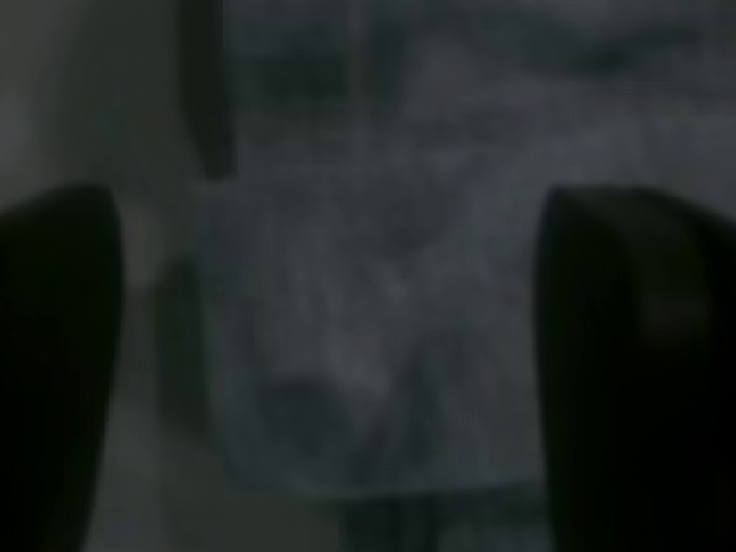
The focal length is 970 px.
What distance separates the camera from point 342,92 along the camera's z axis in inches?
6.23

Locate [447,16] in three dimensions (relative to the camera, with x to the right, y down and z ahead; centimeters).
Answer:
(1.3, -4.2, 16.1)

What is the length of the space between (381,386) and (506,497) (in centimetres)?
3.8

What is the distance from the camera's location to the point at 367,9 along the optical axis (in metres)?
0.156

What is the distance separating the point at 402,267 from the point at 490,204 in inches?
0.64

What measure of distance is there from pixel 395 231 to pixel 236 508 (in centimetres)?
5.8

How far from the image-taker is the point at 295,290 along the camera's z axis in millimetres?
142

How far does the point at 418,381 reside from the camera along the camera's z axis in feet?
0.465

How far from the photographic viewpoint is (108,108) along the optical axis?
6.31 inches

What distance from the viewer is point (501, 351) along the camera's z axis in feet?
0.461

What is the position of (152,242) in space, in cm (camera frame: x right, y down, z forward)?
(-3.6, -0.6, 16.2)

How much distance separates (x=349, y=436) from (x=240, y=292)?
2.6 centimetres

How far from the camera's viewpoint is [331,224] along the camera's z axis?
14.4 centimetres

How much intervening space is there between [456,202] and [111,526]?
81 mm

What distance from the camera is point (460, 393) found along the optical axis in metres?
0.141

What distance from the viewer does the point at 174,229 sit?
0.533 feet

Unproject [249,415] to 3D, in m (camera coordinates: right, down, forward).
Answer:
(-0.017, 0.020, 0.141)
